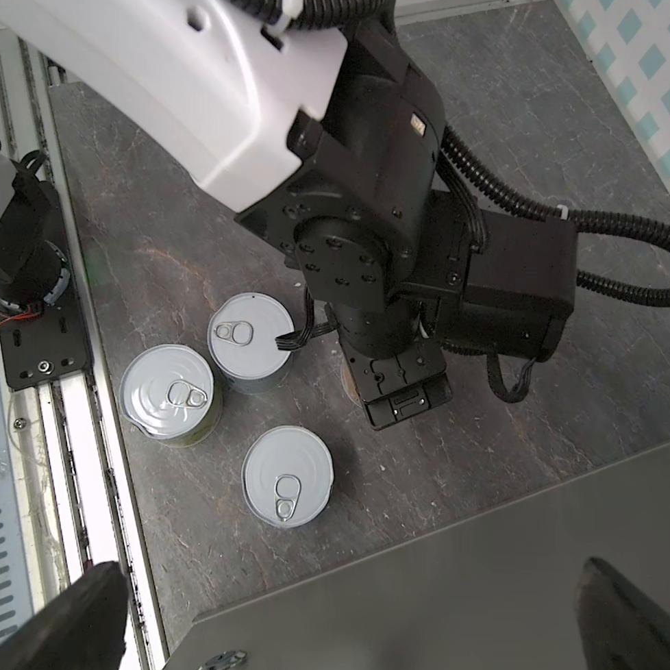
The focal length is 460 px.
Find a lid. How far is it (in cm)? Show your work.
Position in the image: (286, 464)
Edges: (243, 476), (332, 476)
Size in the image = 332 - 243 = 89 px
Actual size ~ 7.2 cm
Distance = focal length * actual size / size in the image = 460 * 7.2 / 89 = 37.2 cm
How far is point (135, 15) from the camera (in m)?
0.128
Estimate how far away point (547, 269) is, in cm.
20.5
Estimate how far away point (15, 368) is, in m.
0.422
